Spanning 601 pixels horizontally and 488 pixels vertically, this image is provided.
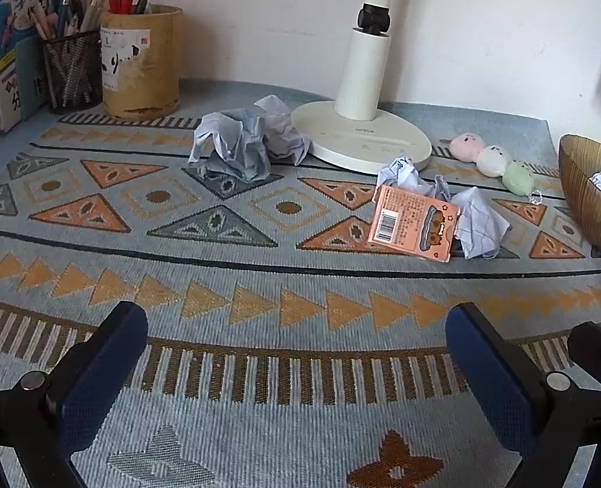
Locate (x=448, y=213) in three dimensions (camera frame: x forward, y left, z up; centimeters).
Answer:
(22.3, -9.8, 1.8)

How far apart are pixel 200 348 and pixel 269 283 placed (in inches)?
2.31

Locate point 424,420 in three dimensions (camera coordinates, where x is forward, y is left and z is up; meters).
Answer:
(0.151, -0.059, -0.087)

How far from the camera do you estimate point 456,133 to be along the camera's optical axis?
0.432m

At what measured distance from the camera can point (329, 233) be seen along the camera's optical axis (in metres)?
0.249

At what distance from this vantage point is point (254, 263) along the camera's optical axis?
216mm

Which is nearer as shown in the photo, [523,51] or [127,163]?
[127,163]

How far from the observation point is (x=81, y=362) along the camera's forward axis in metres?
0.070

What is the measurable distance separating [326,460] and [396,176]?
0.197m

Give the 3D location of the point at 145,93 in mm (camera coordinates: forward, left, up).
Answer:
(323, 162, 153)

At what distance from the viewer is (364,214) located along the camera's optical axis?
27.1 centimetres

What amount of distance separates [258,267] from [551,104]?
53.1 centimetres

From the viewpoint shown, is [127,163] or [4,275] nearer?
[4,275]

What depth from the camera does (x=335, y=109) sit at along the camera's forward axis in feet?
1.260

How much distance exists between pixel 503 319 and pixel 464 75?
1.177ft

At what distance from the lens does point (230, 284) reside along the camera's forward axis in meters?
0.200

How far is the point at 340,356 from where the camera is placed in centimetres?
17.5

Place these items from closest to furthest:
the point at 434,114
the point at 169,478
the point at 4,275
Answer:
the point at 169,478 < the point at 4,275 < the point at 434,114

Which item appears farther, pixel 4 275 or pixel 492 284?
pixel 492 284

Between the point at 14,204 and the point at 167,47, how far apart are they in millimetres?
216

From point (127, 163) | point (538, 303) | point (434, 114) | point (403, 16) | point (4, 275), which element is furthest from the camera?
point (434, 114)

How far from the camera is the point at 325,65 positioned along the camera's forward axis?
1.328 ft

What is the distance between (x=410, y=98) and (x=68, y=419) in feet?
1.596
